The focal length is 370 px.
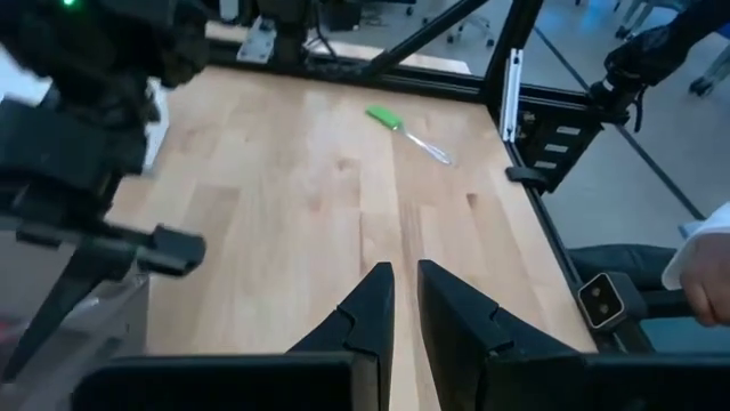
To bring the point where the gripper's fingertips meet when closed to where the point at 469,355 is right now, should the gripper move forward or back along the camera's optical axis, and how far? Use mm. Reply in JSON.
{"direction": "back", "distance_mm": 44}

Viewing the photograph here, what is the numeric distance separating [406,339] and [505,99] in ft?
1.49

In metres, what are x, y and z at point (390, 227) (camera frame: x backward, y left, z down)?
(-0.417, -0.025, 0.021)

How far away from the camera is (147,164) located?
0.42 m

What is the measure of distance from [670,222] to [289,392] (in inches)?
98.21

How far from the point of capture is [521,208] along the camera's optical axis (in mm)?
480

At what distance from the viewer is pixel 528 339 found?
62 mm

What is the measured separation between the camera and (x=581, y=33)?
3.69m

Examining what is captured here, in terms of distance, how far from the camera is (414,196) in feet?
1.51

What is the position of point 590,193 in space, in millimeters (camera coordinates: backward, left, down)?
(-2006, -1216, -86)

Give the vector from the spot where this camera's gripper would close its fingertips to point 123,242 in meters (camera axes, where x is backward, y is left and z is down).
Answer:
(-0.111, 0.157, 0.001)

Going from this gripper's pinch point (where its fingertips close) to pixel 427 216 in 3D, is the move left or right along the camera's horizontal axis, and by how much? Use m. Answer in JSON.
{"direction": "right", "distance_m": 0.060}

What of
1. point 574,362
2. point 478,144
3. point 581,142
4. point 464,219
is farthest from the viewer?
point 581,142

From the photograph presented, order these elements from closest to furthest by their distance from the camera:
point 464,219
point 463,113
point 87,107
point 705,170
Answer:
1. point 87,107
2. point 464,219
3. point 463,113
4. point 705,170

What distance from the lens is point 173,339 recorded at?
0.965 feet

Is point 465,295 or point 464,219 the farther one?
point 464,219

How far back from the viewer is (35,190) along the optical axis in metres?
0.19

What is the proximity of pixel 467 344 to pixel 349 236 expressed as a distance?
0.33 metres

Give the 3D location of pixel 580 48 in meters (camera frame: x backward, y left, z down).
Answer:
(-3.369, -1.953, -1.480)

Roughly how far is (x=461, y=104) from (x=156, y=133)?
1.579 feet

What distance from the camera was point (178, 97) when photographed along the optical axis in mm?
536

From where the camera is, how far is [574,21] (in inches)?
157.09

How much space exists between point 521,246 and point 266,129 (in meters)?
0.37

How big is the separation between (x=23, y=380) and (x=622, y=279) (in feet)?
1.62

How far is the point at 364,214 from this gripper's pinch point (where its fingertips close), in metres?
0.32

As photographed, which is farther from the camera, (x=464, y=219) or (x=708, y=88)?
(x=708, y=88)

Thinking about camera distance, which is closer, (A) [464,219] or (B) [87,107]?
(B) [87,107]
